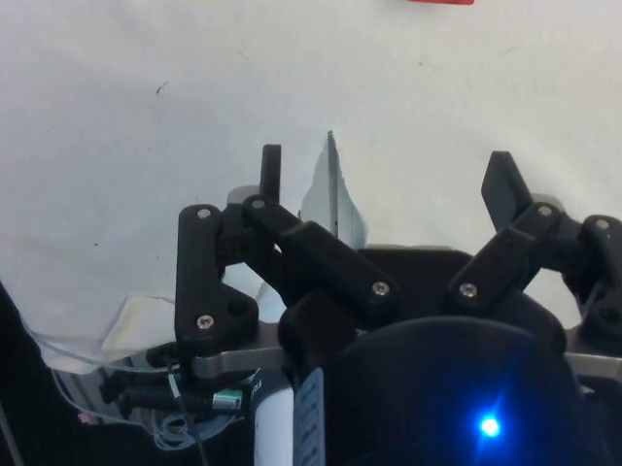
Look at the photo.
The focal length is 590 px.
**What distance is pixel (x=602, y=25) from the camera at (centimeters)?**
49.9

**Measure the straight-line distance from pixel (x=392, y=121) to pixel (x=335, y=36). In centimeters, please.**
10.0

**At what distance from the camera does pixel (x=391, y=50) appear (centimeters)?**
50.4

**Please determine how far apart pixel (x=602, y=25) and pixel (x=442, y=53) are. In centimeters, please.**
13.3

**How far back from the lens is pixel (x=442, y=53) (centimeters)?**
50.8

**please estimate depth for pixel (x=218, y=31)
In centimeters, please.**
48.5

